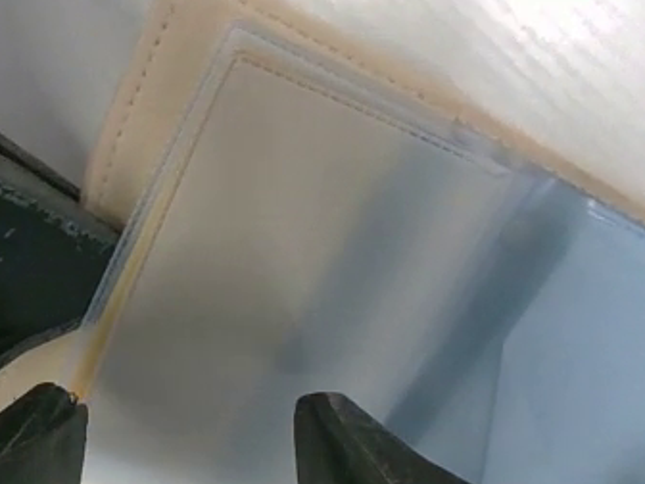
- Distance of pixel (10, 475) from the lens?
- 9.3 cm
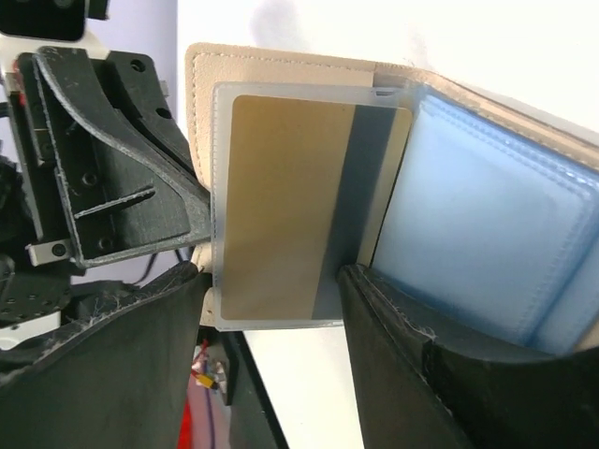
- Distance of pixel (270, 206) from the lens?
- 12.4 cm
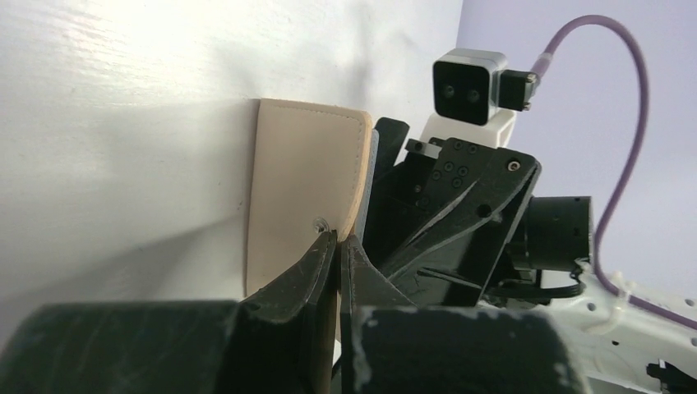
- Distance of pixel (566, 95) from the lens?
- 68.3 cm
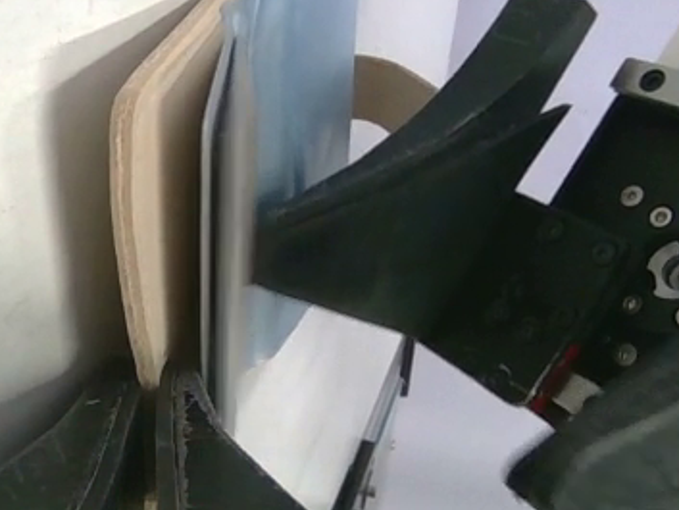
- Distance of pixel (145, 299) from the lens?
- 13.0 cm
